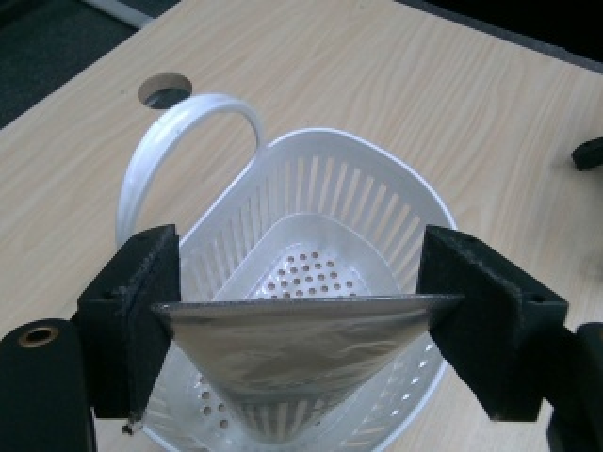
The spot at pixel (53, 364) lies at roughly 6 centimetres from the camera.
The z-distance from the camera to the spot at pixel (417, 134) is 35 centimetres.
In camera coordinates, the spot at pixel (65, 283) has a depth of 26 centimetres.
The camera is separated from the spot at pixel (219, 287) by 23 centimetres.
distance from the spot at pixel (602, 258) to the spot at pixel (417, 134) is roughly 16 centimetres
